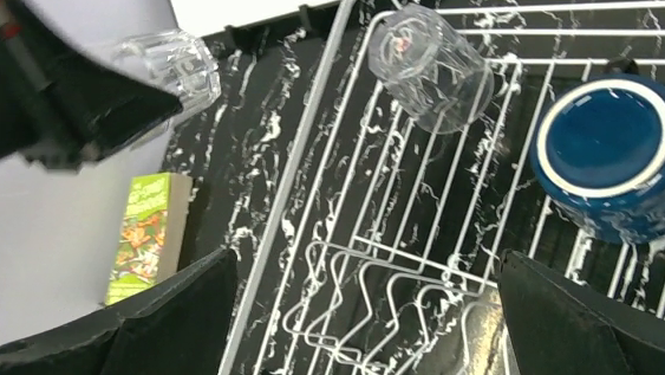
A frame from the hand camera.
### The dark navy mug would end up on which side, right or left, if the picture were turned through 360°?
right

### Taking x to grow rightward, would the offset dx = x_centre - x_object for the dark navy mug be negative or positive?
negative

